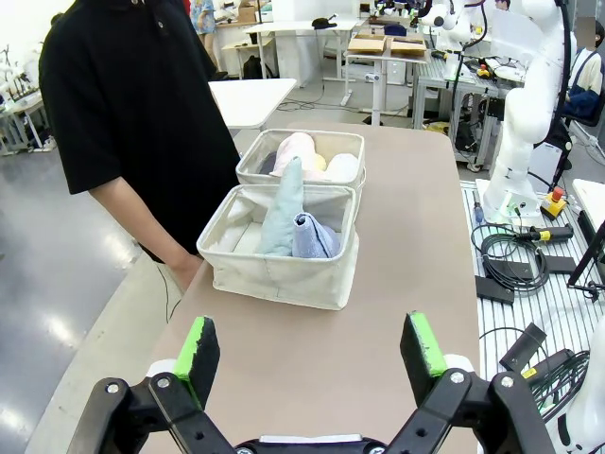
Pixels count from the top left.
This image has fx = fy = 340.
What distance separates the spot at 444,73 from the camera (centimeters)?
200.2 cm
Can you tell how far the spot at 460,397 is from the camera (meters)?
0.084 m
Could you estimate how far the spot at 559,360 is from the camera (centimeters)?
58.4 cm
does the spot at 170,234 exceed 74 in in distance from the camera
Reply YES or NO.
NO
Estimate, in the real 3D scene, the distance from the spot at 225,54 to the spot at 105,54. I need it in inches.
161.4 in
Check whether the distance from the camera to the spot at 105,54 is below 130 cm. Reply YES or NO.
YES
